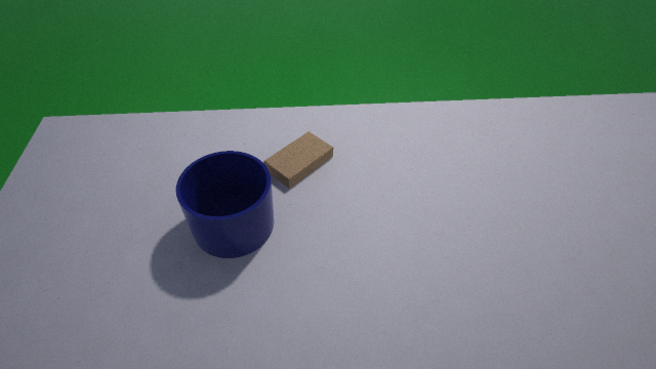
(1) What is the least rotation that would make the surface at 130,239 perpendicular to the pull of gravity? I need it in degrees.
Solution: 0
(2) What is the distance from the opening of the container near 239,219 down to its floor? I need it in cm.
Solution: 7.5
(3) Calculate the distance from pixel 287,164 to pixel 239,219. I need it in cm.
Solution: 14.9
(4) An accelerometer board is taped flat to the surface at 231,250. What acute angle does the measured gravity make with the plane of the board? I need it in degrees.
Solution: 2
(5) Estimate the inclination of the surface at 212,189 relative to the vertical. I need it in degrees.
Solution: 2
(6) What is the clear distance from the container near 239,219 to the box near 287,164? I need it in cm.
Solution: 3.8
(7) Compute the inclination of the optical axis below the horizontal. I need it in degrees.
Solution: 48
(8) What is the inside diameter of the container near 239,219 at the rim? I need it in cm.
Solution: 9.5
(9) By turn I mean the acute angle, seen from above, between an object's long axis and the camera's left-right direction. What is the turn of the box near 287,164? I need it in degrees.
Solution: 48
